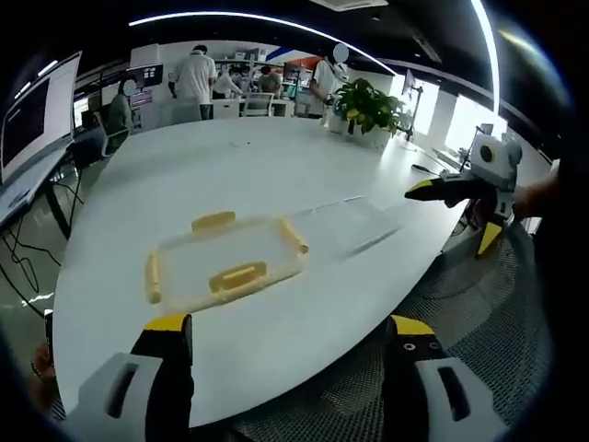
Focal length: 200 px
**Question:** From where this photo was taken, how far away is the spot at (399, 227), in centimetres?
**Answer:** 33.8cm

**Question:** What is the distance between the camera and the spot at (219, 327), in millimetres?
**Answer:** 162mm

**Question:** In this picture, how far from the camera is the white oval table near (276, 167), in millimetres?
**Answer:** 460mm

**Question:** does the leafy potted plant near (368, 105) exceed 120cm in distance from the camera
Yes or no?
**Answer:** No

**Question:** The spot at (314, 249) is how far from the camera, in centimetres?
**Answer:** 26.4cm

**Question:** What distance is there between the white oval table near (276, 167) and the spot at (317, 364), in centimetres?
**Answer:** 42.0cm

